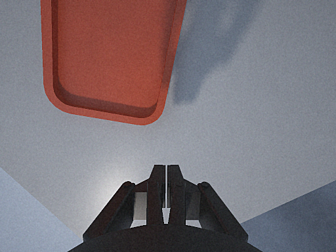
Input: How far into the scene is the tray at (110, 56), counting from the camera? Use meters. Format: JSON
Output: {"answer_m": 0.130}
Input: How far into the scene is the surface at (269, 80), counting from the camera? Use meters. Format: JSON
Output: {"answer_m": 0.155}
Input: How far into the scene is the surface at (121, 101), counting from the camera? Use meters. Format: JSON
Output: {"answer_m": 0.144}
Input: How far into the scene is the surface at (184, 68), counting from the camera? Use meters. Format: JSON
Output: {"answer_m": 0.143}
Input: How far into the scene is the surface at (227, 140), counting from the camera? Use meters. Format: JSON
Output: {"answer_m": 0.173}
Input: How far into the scene is the surface at (319, 124), counting from the camera? Use meters. Format: JSON
Output: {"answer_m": 0.179}
